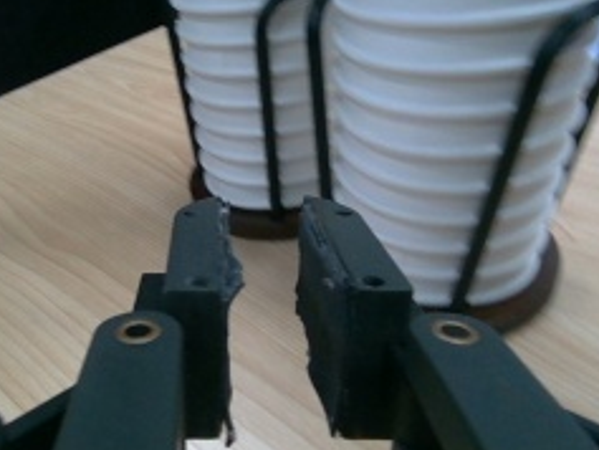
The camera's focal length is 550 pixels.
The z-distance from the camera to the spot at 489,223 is 203 mm.
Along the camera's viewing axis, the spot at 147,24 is 1361 mm out.
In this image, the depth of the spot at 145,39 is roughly 574 mm.
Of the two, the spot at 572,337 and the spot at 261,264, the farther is the spot at 261,264.
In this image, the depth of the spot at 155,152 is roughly 379 mm.
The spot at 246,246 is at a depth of 292 mm.
